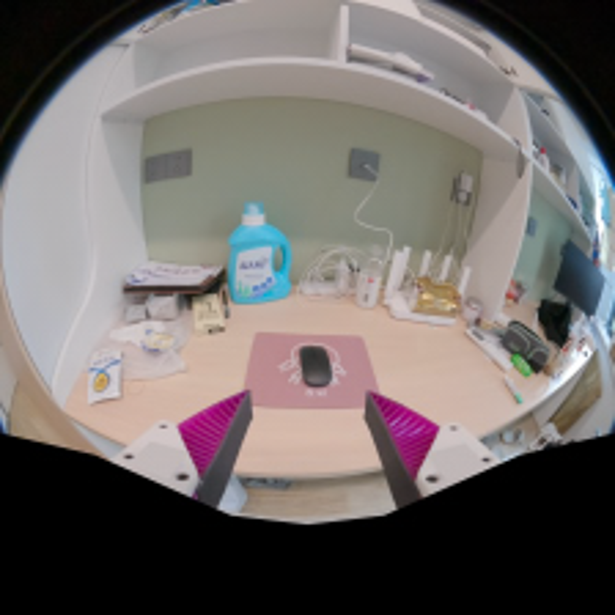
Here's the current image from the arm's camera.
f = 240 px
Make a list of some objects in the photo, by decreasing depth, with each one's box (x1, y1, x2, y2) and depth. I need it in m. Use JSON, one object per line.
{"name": "white bottle", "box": [335, 258, 349, 297], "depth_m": 0.712}
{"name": "white bottle", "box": [357, 258, 384, 308], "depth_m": 0.646}
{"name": "blue detergent bottle", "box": [228, 203, 291, 305], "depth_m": 0.629}
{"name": "beige small box", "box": [192, 294, 225, 335], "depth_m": 0.570}
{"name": "pink mouse pad", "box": [244, 332, 379, 409], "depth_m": 0.468}
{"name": "black computer mouse", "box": [299, 346, 332, 387], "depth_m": 0.461}
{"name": "clear plastic bag", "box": [99, 310, 192, 379], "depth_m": 0.411}

